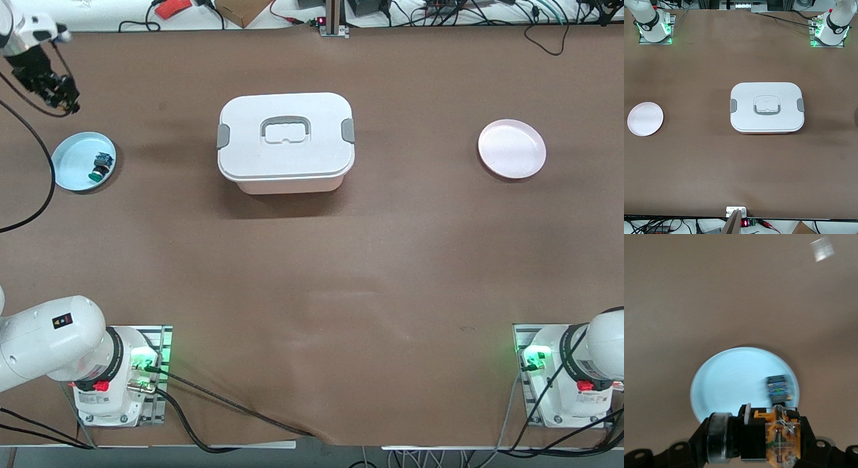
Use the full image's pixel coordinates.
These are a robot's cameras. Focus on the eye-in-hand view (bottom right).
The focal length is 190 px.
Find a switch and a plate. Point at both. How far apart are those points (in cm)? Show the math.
Switch: pixel (777, 387), depth ~ 31.7 cm
Plate: pixel (725, 380), depth ~ 33.2 cm
Offset across the image ~ 9.1 cm
Depth offset = 33.2 - 31.7 = 1.5 cm
Straight-line distance = sqrt(offset across the image**2 + depth offset**2) = sqrt(9.1**2 + 1.5**2) = 9.2 cm
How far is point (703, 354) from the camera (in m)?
0.321
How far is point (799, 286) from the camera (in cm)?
30.4
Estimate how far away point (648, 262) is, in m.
0.280
